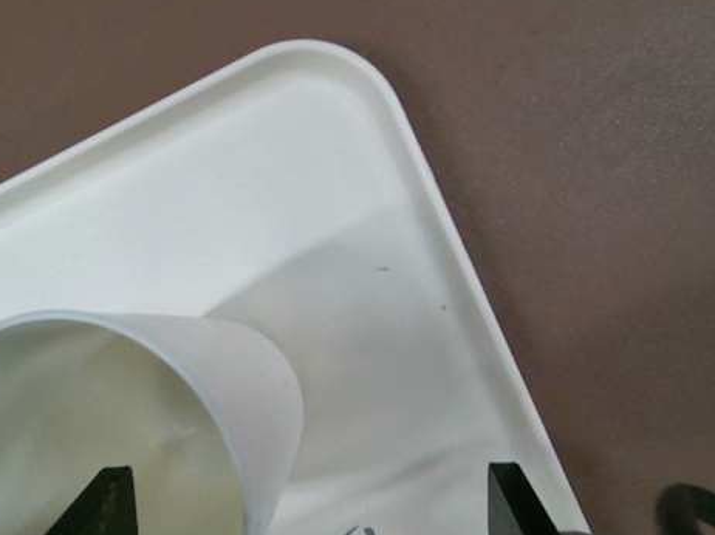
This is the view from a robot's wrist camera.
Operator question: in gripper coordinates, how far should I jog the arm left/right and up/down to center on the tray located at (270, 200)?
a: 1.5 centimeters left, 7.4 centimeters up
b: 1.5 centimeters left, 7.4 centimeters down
a
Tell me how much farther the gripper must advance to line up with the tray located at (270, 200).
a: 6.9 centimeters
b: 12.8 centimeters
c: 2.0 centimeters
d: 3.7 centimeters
d
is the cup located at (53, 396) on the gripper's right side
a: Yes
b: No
b
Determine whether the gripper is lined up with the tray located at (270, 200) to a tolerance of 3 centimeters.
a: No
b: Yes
a
